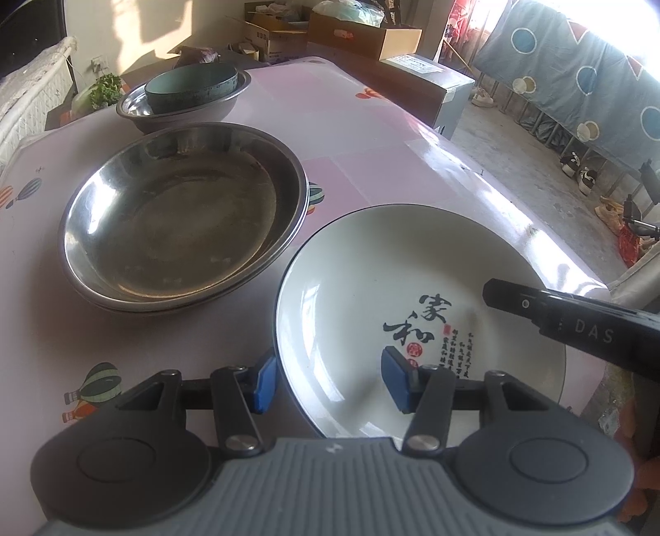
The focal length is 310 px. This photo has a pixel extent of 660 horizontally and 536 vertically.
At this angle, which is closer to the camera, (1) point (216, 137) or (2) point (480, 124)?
(1) point (216, 137)

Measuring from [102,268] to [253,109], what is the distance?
0.277 m

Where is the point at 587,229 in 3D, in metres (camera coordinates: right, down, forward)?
(1.399, -0.290, 1.242)

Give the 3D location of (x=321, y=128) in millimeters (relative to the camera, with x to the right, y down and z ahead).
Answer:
(-13, -181, 333)

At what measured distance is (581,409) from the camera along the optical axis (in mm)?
185

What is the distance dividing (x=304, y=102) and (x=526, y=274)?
353mm

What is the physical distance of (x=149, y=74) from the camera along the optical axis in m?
0.548

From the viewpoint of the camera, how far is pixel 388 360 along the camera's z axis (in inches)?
5.07

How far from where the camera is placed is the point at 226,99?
269mm

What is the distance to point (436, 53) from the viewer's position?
1.094m

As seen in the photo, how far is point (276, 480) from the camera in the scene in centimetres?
4.9

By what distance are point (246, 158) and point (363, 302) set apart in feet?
0.538

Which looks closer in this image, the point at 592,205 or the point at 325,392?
the point at 325,392

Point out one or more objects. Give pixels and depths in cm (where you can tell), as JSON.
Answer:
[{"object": "teal bowl", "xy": [191, 88]}, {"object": "pink table", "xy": [371, 136], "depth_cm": 33.6}, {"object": "smaller steel bowl", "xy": [180, 121]}]

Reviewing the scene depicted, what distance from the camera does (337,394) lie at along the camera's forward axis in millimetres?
152

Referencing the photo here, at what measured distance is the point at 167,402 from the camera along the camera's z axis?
2.87 inches

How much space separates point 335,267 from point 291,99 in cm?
31.5

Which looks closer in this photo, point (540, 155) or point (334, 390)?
point (334, 390)
